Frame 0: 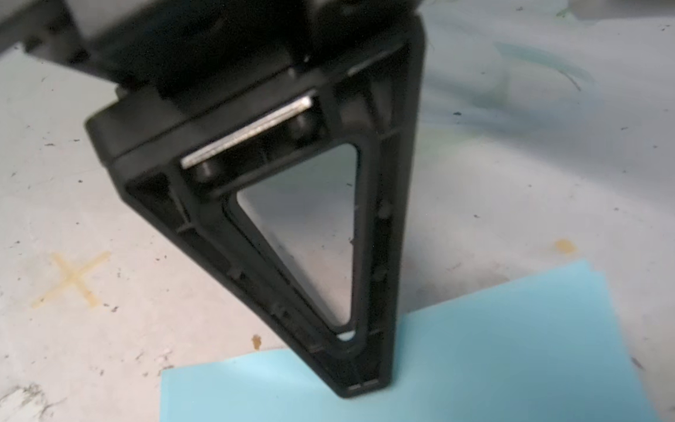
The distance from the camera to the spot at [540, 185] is 7.1 in.
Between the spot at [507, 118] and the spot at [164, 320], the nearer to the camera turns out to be the spot at [164, 320].
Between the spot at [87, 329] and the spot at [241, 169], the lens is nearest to the spot at [241, 169].
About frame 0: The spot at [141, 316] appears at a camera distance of 4.8 in.
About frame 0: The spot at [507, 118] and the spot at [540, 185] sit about 1.7 in from each other.
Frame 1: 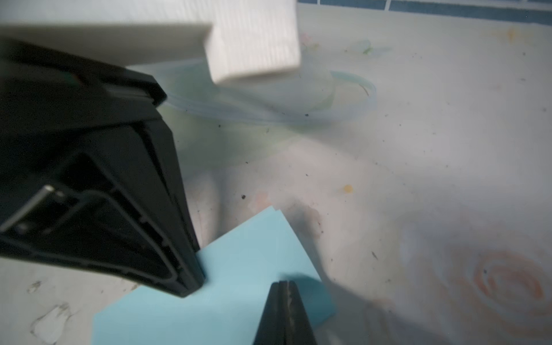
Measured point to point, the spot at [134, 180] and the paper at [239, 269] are 2.4 in apart.
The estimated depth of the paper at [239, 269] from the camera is 4.0 in.
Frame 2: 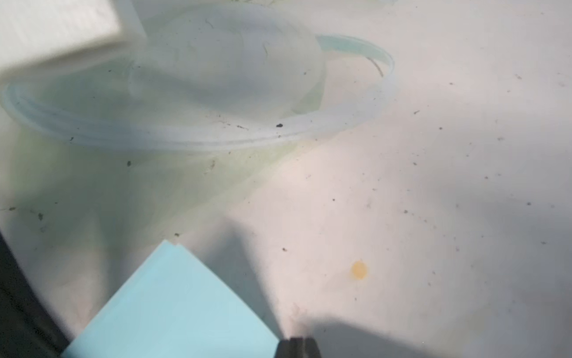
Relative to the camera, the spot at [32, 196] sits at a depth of 6.4 in.
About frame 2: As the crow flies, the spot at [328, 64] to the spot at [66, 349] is 6.8 in.
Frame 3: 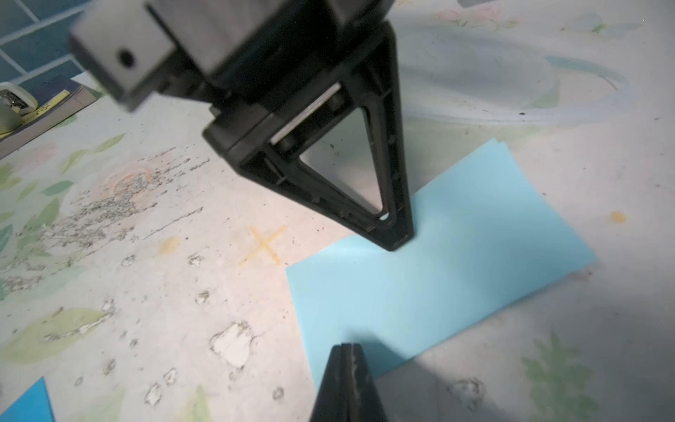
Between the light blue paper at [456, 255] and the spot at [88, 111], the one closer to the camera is the light blue paper at [456, 255].
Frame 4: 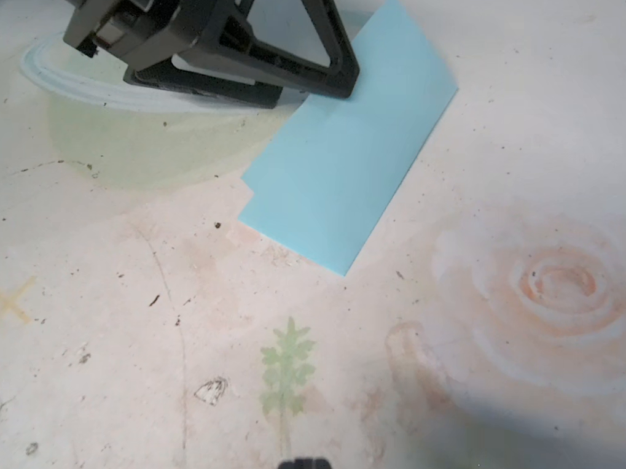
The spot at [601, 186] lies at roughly 7.5 in from the camera.
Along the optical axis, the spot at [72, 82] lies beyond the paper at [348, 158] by 3.2 in.
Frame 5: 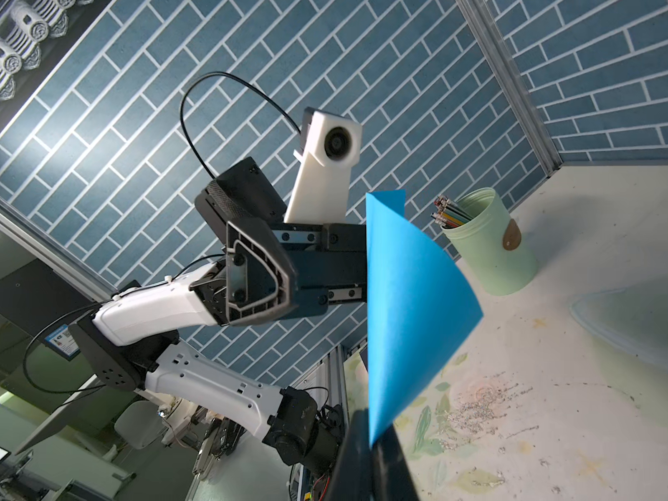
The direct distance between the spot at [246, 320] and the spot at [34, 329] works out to 35.0 in.
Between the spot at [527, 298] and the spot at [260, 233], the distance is 18.2 in.
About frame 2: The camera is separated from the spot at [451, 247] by 4.4 in.
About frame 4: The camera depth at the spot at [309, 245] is 7.5 in.
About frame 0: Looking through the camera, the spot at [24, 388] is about 3.9 in away.
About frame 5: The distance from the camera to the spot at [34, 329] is 29.8 in.
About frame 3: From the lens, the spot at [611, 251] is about 4.1 in away.
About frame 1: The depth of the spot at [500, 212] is 4.6 in.
